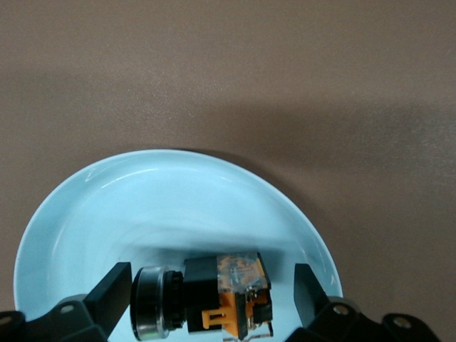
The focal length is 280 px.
Operator: How far are the pincers' tips from the switch located at (228, 296)?
Robot: 3.7 cm
